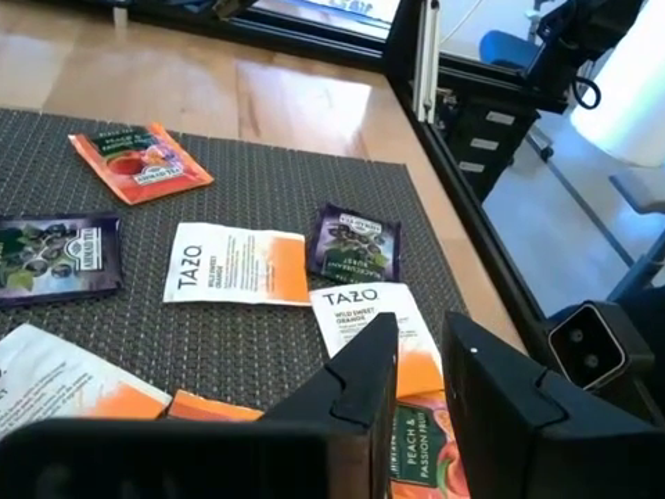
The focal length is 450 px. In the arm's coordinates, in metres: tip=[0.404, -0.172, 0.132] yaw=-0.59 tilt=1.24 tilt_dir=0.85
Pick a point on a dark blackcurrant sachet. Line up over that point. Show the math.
Dark blackcurrant sachet: pixel (24, 258)
Going straight down, the gripper lands: below the image
Offset right in the image ~ -0.154 m
Offset up in the image ~ 0.101 m
Image right, in the arm's axes = (cos(yaw), sin(yaw)) = (cos(-0.59), sin(-0.59)) = (0.831, -0.556)
Image up, in the arm's axes = (-sin(yaw), cos(yaw)) = (0.556, 0.831)
Move = offset right * image right + offset up * image up = -0.154 * (0.831, -0.556) + 0.101 * (0.556, 0.831) = (-0.072, 0.170) m
Target = tip + move = (0.404, -0.172) + (-0.072, 0.170) = (0.332, -0.002) m
Length of the move = sqrt((-0.072)**2 + 0.170**2) = 0.185 m
Lined up already (within 0.02 m)? 0.185 >= 0.02, so no
